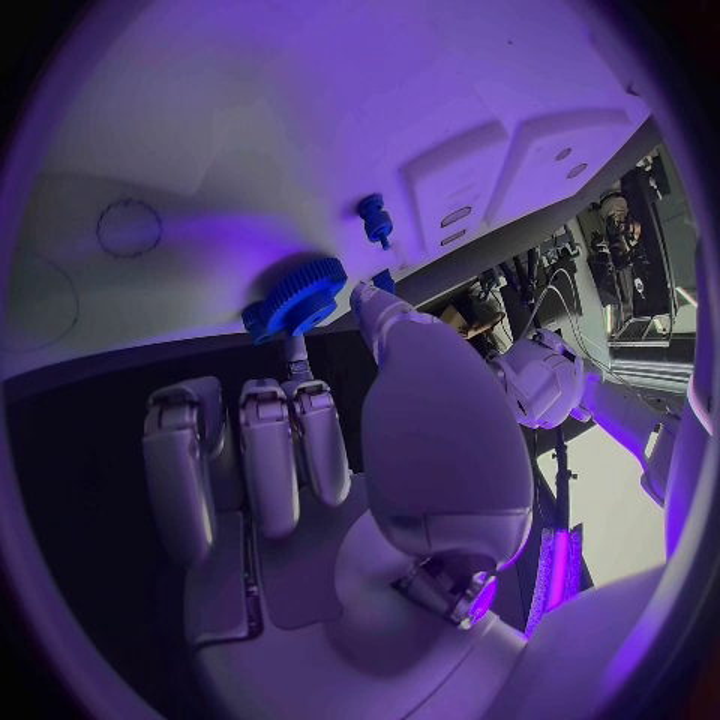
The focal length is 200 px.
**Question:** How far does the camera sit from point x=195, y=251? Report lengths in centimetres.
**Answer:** 6.3 centimetres.

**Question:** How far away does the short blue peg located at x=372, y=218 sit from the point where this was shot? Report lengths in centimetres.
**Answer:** 8.8 centimetres.

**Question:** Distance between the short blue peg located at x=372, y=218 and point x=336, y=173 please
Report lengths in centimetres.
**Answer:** 2.8 centimetres.

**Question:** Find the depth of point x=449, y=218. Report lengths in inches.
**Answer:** 4.5 inches.

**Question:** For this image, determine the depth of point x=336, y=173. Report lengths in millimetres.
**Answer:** 65 millimetres.

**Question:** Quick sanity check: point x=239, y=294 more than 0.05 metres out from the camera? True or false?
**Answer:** True.

